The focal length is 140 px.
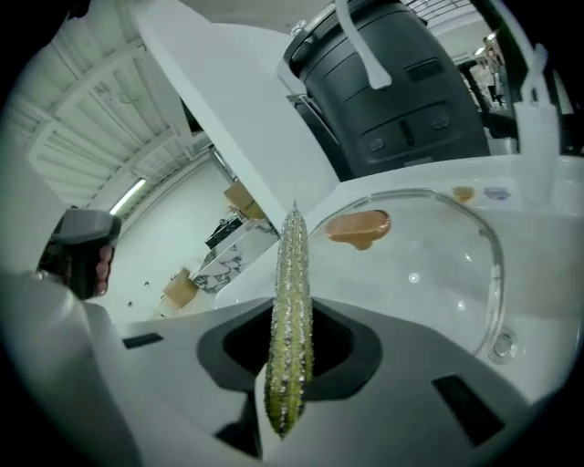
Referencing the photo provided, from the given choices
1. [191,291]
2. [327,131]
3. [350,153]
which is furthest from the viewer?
[191,291]

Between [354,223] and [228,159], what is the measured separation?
490 millimetres

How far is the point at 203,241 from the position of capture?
3.517m

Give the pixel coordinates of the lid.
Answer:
(430, 275)

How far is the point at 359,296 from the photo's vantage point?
0.140 m

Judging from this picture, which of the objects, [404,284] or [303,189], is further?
[303,189]

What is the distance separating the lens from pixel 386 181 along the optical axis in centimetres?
25.8

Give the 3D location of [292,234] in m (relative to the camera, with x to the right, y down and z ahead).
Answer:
(0.000, 0.003, 0.100)

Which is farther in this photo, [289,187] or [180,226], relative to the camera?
[180,226]

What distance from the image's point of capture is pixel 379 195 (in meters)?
0.248

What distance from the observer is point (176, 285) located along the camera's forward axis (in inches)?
100.91

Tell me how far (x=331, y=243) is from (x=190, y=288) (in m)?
3.767

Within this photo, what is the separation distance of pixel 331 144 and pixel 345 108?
34.7 centimetres

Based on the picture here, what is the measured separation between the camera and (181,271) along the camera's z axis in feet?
8.872

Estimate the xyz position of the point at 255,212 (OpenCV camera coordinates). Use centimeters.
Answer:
(-39.7, -19.2, 146.1)

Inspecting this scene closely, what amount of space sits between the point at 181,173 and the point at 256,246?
3.959 m

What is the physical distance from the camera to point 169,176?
9.307ft

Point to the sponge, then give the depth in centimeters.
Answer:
[292,255], 8.8 centimeters

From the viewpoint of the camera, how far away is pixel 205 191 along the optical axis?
3449 millimetres
